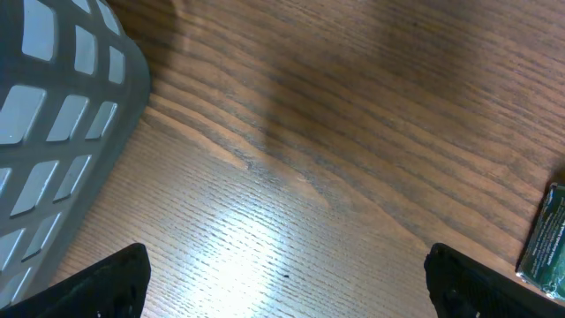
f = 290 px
Q1. Distance of the green pack from the gripper fingertips?
A. 5.2 cm
B. 2.8 cm
C. 9.5 cm
D. 17.6 cm
A1. D

